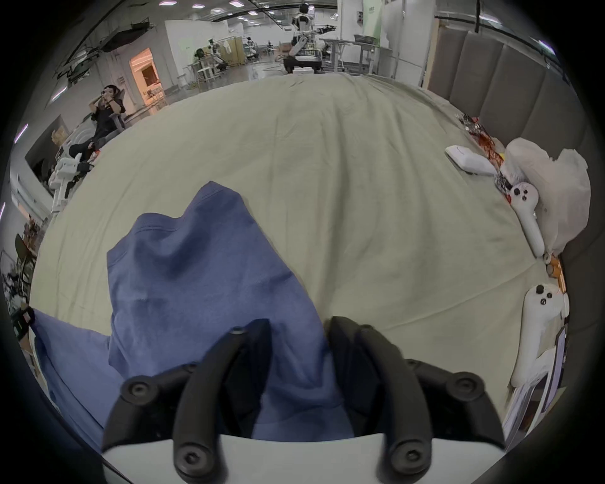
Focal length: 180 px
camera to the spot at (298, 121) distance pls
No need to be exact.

About 222 mm.

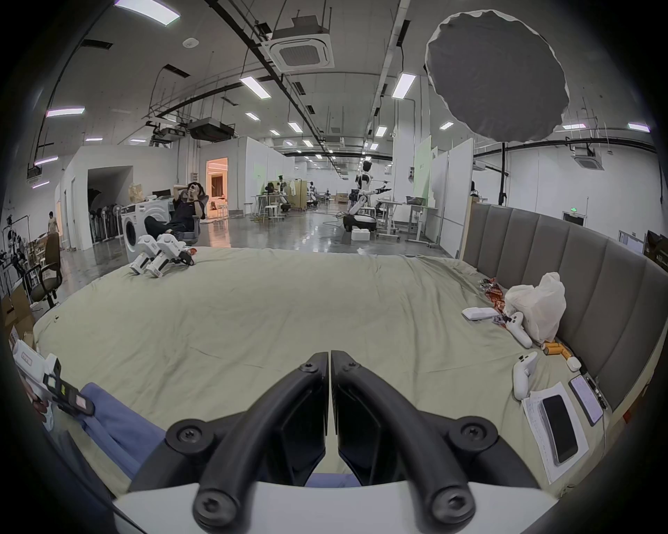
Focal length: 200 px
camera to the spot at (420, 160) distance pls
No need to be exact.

About 3545 mm.

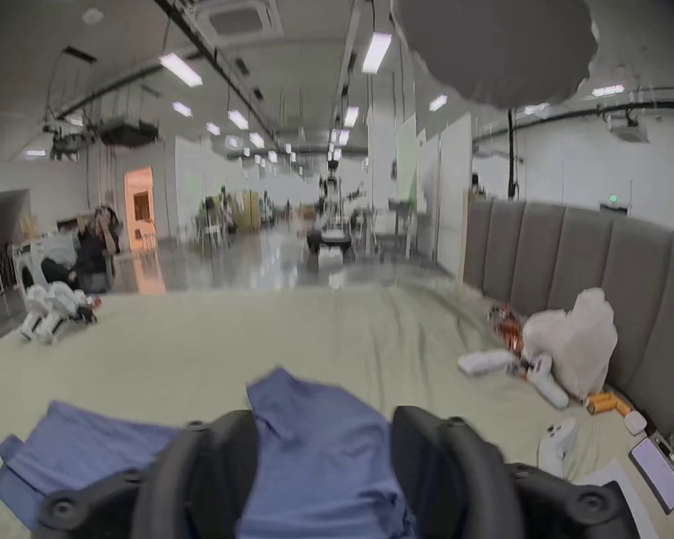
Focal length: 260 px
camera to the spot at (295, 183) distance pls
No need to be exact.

About 6741 mm.

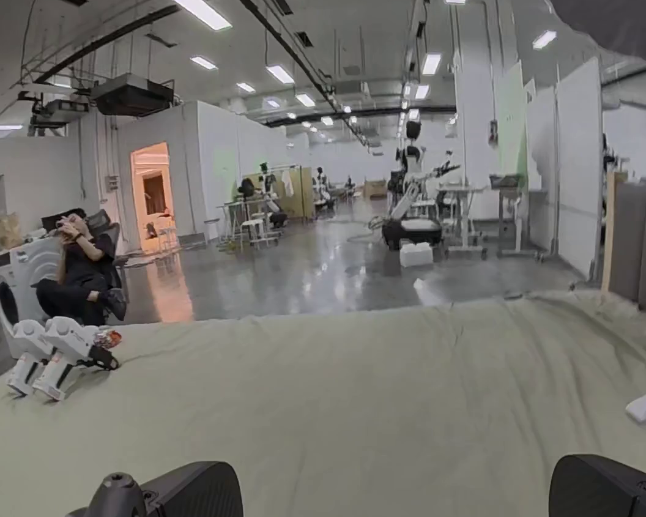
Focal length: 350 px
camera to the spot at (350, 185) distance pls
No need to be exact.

About 6658 mm.

